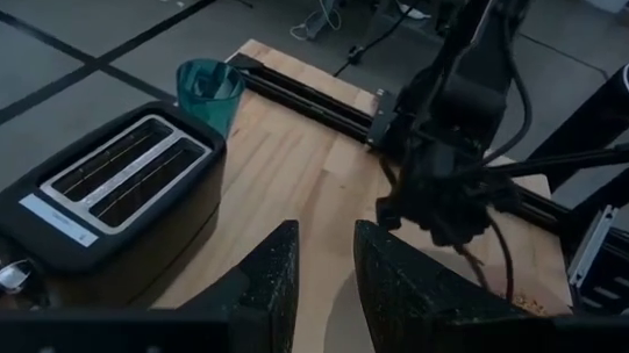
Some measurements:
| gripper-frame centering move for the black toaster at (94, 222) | left by 18.5cm, down by 9.2cm |
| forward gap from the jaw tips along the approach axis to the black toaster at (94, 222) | 19.1cm |
